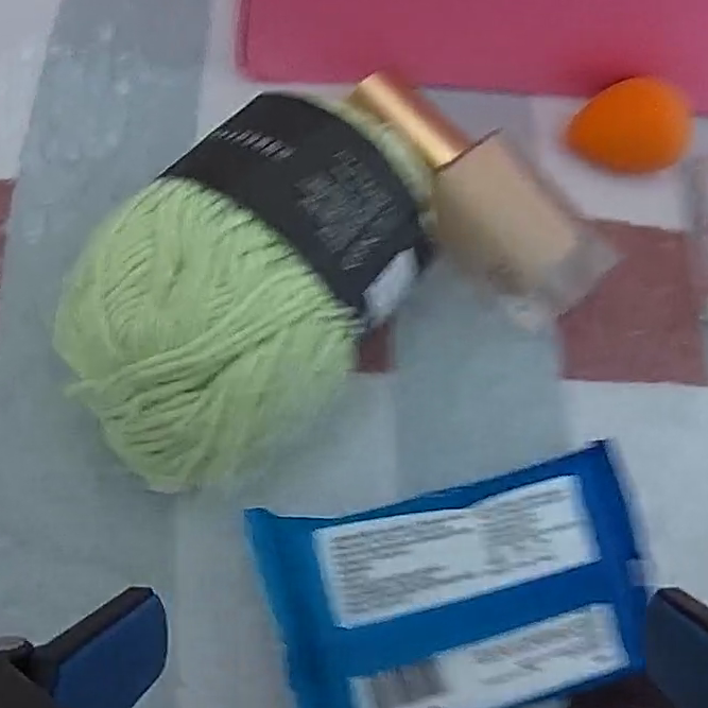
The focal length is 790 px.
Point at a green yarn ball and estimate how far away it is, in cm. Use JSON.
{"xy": [202, 320], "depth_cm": 18.4}
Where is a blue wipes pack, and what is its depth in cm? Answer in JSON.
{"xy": [446, 596], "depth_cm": 23.5}
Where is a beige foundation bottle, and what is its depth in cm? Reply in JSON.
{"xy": [498, 205], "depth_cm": 25.7}
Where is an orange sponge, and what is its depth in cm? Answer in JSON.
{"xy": [629, 118], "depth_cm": 28.7}
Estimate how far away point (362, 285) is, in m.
0.206
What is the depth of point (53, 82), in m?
0.261
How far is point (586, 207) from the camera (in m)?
0.305
